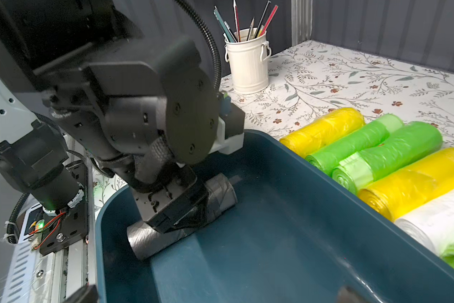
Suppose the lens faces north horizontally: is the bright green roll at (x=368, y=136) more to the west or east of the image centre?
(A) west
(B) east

(B)

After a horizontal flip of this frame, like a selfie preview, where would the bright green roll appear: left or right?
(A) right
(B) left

(B)

